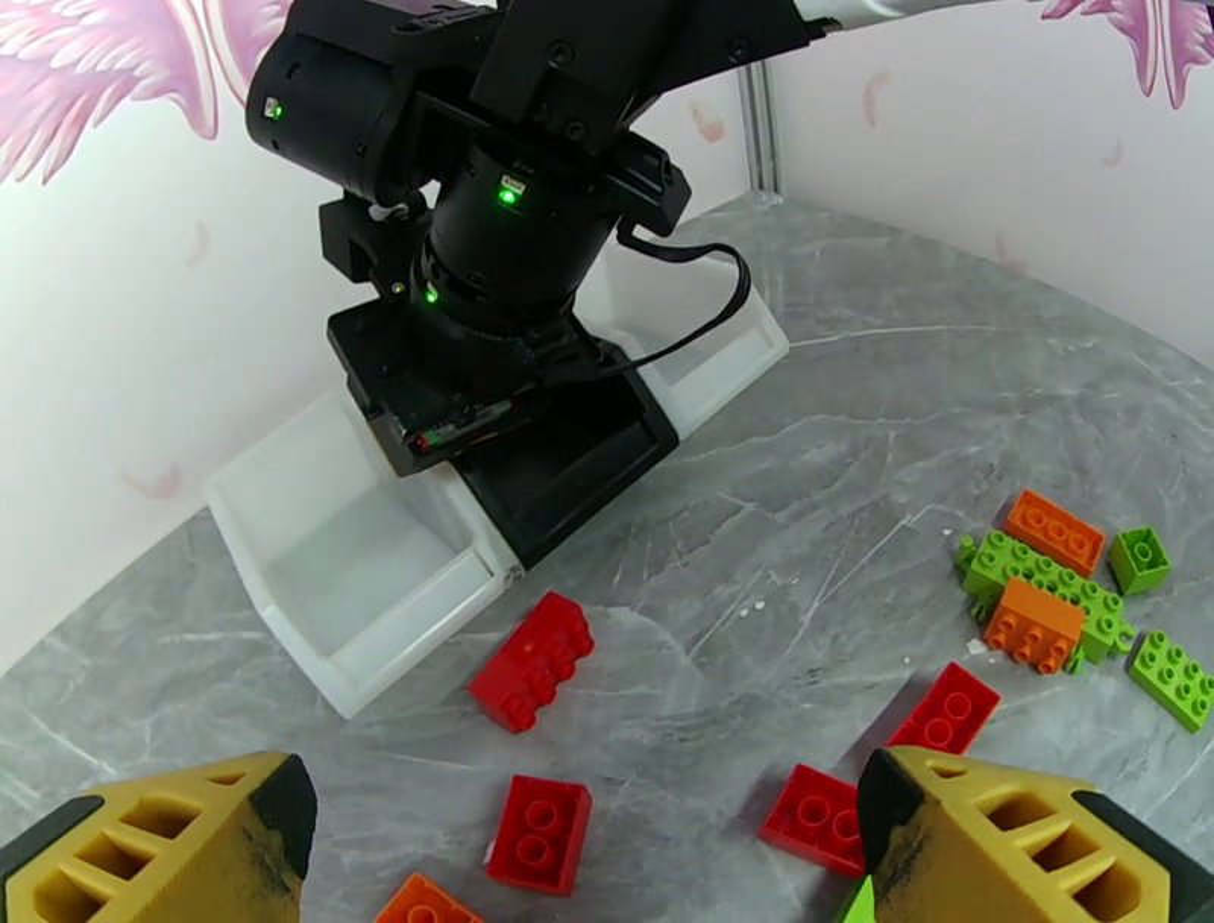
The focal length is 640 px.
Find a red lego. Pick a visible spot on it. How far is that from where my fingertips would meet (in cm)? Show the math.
Where the fingertips would meet: pixel (603, 792), depth ≈ 9.0 cm
Red lego: pixel (537, 658), depth ≈ 28.2 cm
Forward = object depth − fingertip depth = 28.2 − 9.0 = 19.2 cm
Right of the fingertips ≈ -2.5 cm
Down from the fingertips ≈ 3.2 cm
Straight-line distance = √(forward² + right² + down²) = √(19.2² + (-2.5)² + 3.2²) = 19.6 cm
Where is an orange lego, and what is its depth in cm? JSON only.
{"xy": [1055, 533], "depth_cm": 29.0}
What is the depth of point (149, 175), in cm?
34.9
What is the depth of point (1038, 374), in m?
0.392
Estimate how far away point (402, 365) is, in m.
0.241
